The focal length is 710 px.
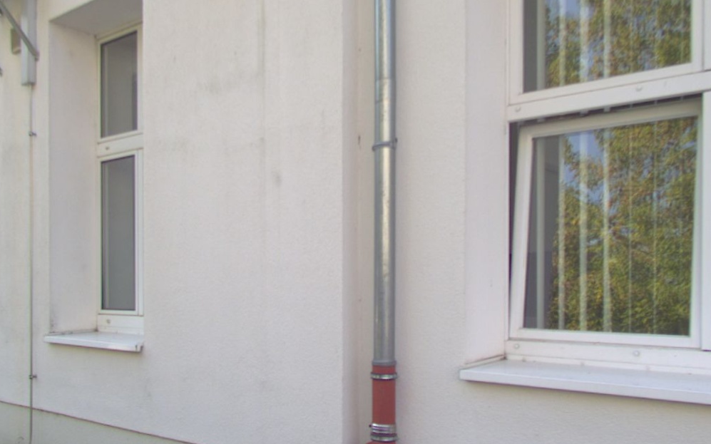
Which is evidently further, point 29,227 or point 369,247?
point 29,227

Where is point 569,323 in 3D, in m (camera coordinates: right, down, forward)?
(0.98, 0.46, 3.33)

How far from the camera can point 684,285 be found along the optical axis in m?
3.24

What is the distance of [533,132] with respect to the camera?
3.60 m

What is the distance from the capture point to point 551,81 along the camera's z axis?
3.44 m

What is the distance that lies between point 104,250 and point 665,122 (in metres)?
3.91

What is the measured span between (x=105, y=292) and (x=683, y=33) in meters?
4.12

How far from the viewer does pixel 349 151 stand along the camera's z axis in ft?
11.4

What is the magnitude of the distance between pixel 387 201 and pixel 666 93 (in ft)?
4.35

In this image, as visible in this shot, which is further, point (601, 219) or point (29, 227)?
point (29, 227)

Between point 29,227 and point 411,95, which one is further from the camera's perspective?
point 29,227

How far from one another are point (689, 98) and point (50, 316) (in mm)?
4204

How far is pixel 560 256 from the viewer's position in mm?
3611

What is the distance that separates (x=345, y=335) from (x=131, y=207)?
9.35ft

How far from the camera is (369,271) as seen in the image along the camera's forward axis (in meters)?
3.55

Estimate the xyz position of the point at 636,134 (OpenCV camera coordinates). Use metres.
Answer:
(1.26, -0.37, 3.35)

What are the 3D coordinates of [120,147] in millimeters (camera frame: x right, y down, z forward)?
(-1885, -572, 5644)

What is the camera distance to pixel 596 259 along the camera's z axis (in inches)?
138

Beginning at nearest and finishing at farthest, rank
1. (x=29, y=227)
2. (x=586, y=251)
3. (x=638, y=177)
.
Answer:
(x=638, y=177), (x=586, y=251), (x=29, y=227)

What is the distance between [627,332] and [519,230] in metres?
0.68

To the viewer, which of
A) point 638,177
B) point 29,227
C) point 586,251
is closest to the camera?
point 638,177

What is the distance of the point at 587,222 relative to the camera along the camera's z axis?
354cm

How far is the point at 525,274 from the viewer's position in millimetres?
3506
